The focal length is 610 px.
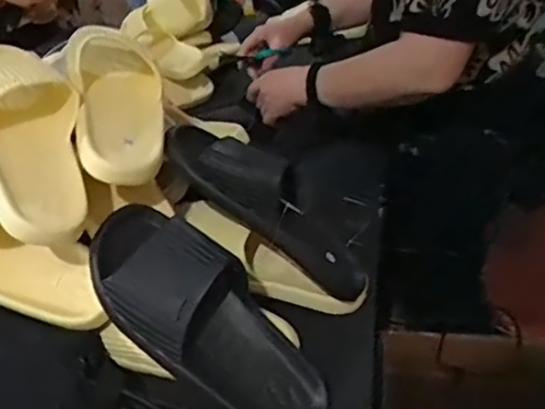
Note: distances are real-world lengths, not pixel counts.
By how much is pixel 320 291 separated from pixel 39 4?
1305 millimetres

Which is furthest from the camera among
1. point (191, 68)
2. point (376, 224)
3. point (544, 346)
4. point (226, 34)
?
point (226, 34)

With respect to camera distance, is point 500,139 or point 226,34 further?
point 226,34

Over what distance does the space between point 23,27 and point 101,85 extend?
1.171m

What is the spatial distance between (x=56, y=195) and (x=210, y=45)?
827 millimetres

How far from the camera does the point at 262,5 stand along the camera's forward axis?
2040 millimetres

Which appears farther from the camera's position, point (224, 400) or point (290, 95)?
point (290, 95)

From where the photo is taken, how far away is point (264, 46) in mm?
1099

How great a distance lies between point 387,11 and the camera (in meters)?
0.927

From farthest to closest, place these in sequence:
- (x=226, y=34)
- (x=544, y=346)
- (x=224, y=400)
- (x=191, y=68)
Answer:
(x=226, y=34) > (x=191, y=68) > (x=544, y=346) > (x=224, y=400)

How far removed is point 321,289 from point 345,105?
0.342 metres

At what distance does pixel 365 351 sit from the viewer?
66.2 cm

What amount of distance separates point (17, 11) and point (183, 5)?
2.003 feet

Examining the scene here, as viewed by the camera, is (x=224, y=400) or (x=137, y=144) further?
(x=137, y=144)

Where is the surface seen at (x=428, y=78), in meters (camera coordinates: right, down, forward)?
(0.207, -0.167, 0.810)

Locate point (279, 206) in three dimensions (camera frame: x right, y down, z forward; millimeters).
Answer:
(7, 2, 627)

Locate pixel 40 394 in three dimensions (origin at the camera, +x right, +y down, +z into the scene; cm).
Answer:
(-22.2, 18.2, 58.0)

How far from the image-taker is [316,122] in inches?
38.99

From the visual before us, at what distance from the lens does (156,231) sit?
59.1 centimetres

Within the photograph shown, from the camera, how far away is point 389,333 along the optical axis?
3.808ft

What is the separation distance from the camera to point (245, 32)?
1.558 m

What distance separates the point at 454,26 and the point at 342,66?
0.161 meters

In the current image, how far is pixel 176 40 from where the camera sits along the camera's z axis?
4.180 feet
